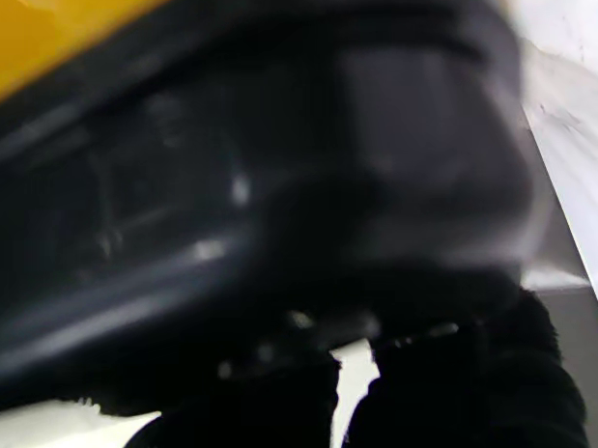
How far is the spot at (564,252) from where the picture was taken?
1) 99 centimetres
2) 54 centimetres
3) 182 centimetres

2

How far into the scene is the spot at (555,129), counting from the camera?
1) 24 centimetres
2) 51 centimetres

2

How far does the camera sit from the spot at (569,259)?
1) 27 centimetres
2) 53 centimetres

2

Report the depth value at the spot at (577,255).
1) 28 centimetres
2) 53 centimetres

2

From the spot at (577,255), how far is the spot at (555,129)?
1) 6 centimetres
2) 12 centimetres
3) 3 centimetres
4) 1 centimetre

2

